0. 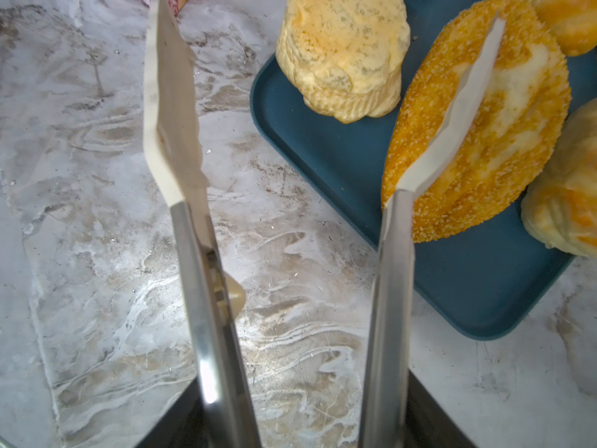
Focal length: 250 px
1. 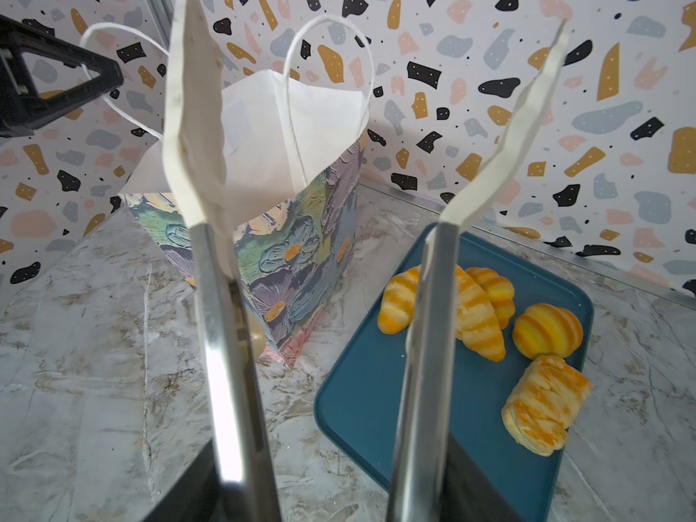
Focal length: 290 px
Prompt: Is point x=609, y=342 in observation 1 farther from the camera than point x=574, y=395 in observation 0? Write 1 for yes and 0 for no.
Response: 1

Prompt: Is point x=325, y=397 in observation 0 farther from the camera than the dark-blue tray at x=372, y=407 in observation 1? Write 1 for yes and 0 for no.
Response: 0

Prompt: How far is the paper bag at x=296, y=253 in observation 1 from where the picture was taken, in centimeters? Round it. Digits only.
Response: 26

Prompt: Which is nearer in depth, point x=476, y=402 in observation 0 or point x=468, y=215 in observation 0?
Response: point x=468, y=215 in observation 0

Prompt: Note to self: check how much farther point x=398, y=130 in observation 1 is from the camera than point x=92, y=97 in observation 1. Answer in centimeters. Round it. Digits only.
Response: 31

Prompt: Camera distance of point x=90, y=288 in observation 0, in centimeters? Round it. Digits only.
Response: 20

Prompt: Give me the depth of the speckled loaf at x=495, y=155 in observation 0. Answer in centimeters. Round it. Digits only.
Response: 14

